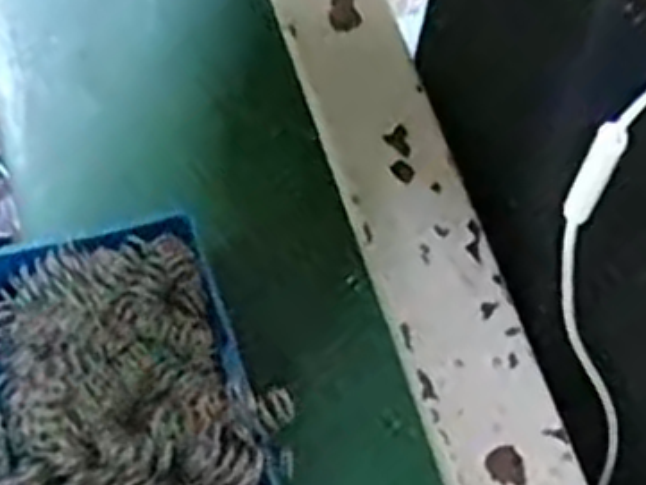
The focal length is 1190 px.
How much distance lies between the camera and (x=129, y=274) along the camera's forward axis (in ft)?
1.090

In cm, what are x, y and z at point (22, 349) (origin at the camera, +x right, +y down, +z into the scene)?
(-8.1, 2.9, 31.8)

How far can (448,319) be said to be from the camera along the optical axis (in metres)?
0.368

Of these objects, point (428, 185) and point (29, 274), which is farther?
point (428, 185)

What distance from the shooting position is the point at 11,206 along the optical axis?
0.389 m

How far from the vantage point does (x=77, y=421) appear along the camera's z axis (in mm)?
305

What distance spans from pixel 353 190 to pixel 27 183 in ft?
0.352

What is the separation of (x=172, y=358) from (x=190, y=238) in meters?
0.042

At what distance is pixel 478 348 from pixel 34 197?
0.153 m

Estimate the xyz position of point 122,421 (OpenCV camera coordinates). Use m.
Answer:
(-0.052, 0.046, 0.306)

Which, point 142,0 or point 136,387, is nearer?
point 136,387

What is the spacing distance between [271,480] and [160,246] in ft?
0.247

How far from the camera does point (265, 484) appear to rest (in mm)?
310

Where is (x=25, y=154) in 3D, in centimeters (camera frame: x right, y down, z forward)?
(-9.8, -2.9, 39.2)

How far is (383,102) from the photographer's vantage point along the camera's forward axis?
1.318ft

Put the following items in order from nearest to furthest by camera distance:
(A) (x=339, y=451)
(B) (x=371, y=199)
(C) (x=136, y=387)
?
(C) (x=136, y=387), (A) (x=339, y=451), (B) (x=371, y=199)

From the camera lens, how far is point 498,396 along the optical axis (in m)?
0.357

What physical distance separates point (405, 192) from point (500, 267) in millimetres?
39

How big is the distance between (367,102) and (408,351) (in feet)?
0.296

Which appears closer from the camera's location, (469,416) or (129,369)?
(129,369)

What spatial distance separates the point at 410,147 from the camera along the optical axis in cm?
39.5

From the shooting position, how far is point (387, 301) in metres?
0.369

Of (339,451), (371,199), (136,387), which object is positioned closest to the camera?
(136,387)
